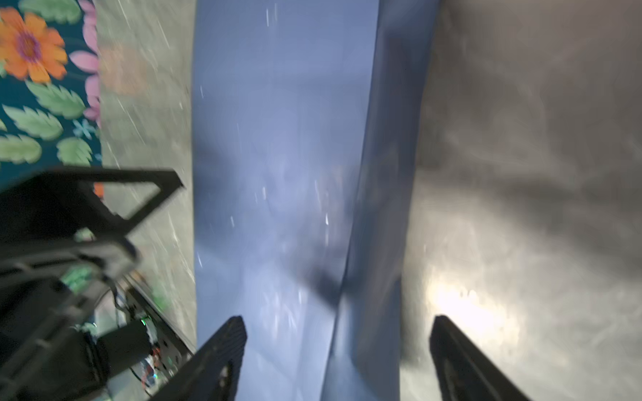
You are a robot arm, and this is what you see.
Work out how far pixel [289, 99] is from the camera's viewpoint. About 109 millimetres.
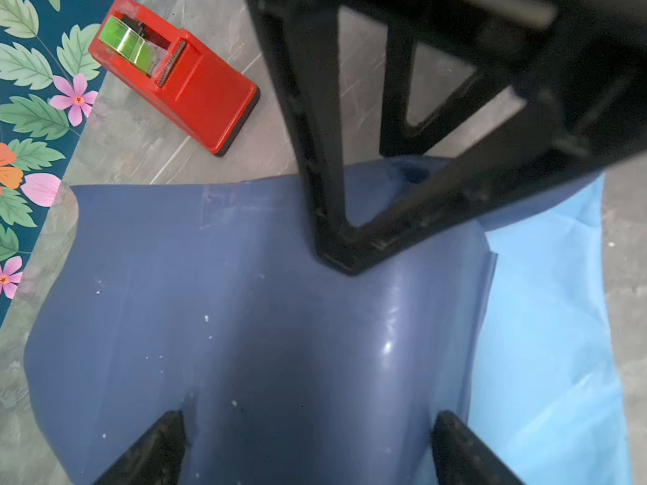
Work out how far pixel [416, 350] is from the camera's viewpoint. About 85 millimetres.
